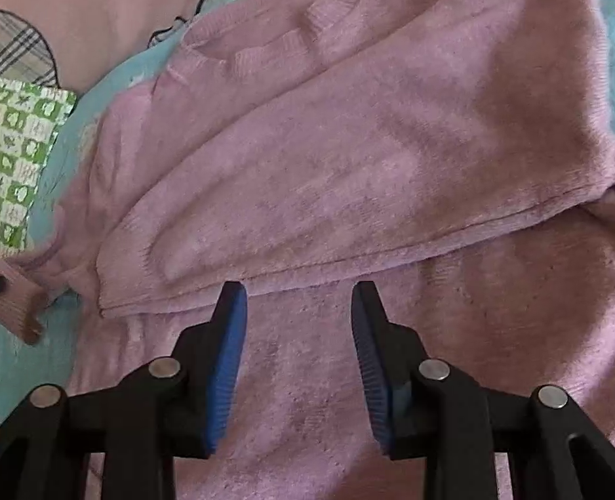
1. Measure the straight-line distance from the surface at column 270, row 174 to the surface at column 221, row 265.
About 70 millimetres.
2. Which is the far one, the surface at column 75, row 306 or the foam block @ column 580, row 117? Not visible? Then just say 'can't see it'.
can't see it
3. Is the fuzzy mauve knit sweater @ column 367, row 163 less than 520 millimetres out from the lens? Not visible? Then just say 'can't see it'.
Yes.
4. Can you tell me whether the surface at column 32, row 357 or the surface at column 244, row 220 is closer to the camera?
The surface at column 244, row 220.
